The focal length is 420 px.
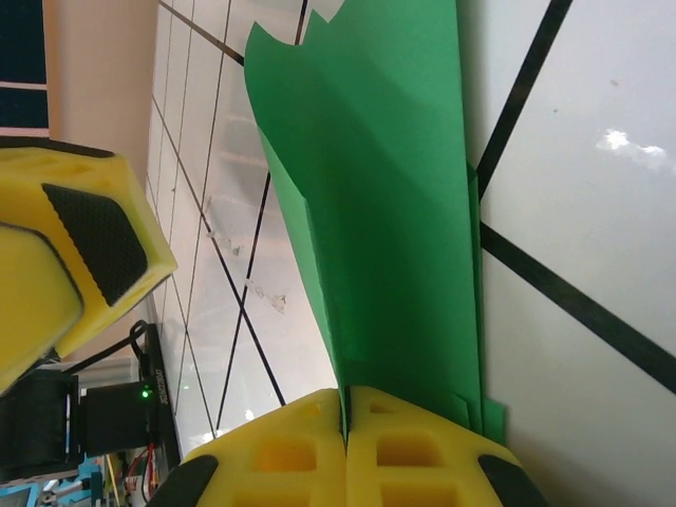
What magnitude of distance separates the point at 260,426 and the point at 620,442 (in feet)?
0.181

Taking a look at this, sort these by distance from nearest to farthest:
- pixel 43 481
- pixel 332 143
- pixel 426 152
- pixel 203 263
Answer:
pixel 426 152, pixel 332 143, pixel 203 263, pixel 43 481

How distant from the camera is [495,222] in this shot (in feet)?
0.245

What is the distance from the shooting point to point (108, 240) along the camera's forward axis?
8.3 centimetres

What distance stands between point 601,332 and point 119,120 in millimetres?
586

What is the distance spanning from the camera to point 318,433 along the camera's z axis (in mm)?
70

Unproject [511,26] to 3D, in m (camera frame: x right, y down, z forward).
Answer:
(0.030, -0.040, 0.071)

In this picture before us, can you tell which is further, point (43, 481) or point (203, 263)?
point (43, 481)

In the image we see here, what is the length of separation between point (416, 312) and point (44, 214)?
80 millimetres

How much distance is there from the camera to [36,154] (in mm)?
105

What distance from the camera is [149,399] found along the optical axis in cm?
39.6

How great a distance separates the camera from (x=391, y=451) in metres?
0.071

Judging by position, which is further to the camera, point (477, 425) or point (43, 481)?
point (43, 481)

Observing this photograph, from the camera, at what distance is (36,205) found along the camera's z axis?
0.280 feet

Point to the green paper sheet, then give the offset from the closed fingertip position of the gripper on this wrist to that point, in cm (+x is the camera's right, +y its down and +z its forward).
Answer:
[380,211], offset (0.8, -4.5, 0.3)

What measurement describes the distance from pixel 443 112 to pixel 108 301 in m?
0.079

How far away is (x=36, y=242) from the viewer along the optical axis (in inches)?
2.60

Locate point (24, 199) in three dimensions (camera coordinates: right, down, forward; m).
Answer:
(-0.065, -0.012, 0.086)
